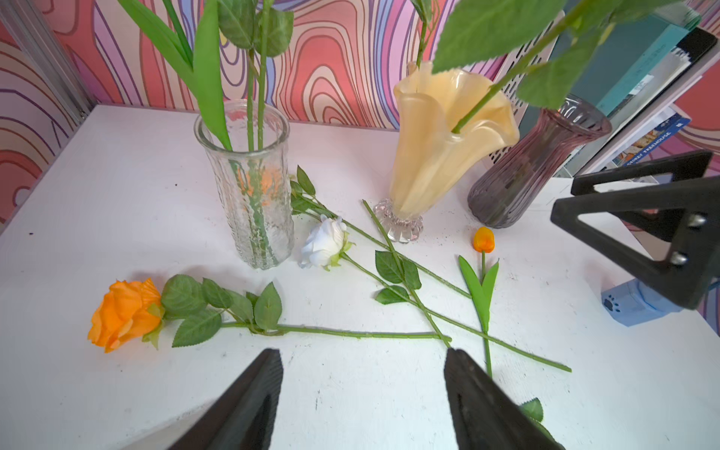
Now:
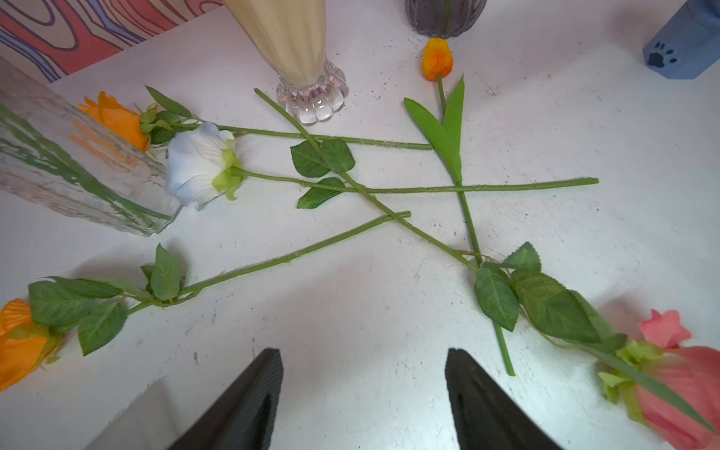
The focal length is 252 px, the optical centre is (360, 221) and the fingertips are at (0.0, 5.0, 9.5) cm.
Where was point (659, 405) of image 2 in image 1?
out of view
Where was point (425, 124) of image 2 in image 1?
[469, 279]
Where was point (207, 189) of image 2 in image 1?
[324, 260]
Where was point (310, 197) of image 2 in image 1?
[385, 295]
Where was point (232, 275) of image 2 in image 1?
[314, 331]
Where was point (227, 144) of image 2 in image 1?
[344, 234]
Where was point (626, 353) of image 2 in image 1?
out of view
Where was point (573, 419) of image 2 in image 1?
out of view
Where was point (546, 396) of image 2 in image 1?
out of view
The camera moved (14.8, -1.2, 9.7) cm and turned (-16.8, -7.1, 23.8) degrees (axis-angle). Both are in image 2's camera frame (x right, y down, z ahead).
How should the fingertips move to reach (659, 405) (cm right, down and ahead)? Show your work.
Same point in image 1: out of view, so can't triangulate
Depth by eye ≈ 16.1 cm
Right of the camera ≈ 19.2 cm
Down from the camera ≈ 11.1 cm
Offset = (right, down, depth) − fingertips = (19.2, 11.1, 16.1) − (0.0, 5.0, 9.5) = (19.2, 6.1, 6.6) cm
Would closing now pinch that exact spot? no
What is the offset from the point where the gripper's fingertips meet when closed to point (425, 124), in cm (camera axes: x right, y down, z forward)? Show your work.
Same point in image 1: (469, 279)
Lens distortion: small
With the camera's turn undone = (469, 279) rotated by (16.8, 7.1, -23.8) degrees = (508, 149)
Disparity in x = 508 − 425 = 83 px
Pixels from centre = 508 − 360 = 148 px
Depth = (focal length × move right − pixels from centre × move ahead) / disparity = (252 × 14.8 − 148 × 9.7) / 83 = (3729.6 − 1435.6) / 83 = 2294 / 83 = 27.6 cm
Right of the camera ≈ 7.1 cm
Down from the camera ≈ -9.9 cm
Offset = (right, down, depth) − fingertips = (7.1, -9.9, 27.6) − (0.0, 5.0, 9.5) = (7.1, -14.9, 18.1) cm
Would closing now pinch that exact spot? no
